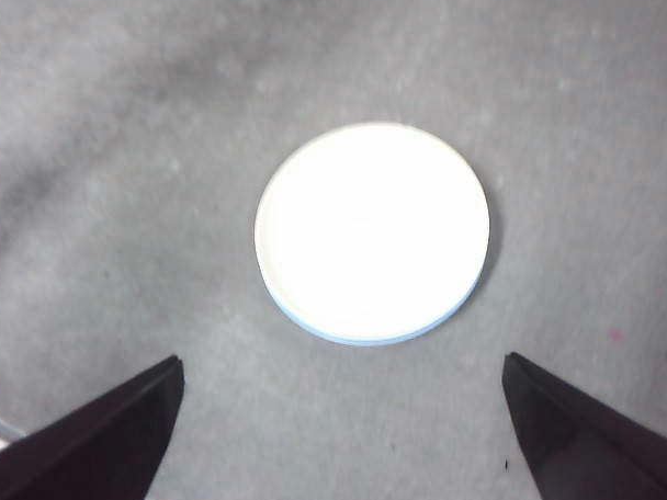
**i need the depth for the blue plate at (346, 336)
No need to be exact.**
406 mm.

**Check which of pixel (429, 391) and the white plate at (373, 230) is farther from the camera.**
The white plate at (373, 230).

**Depth of pixel (481, 93) from the viewer? No need to be exact.**
519 mm.

**Could you check which is nearer to the camera, pixel (383, 108) or pixel (194, 370)?**
Pixel (194, 370).

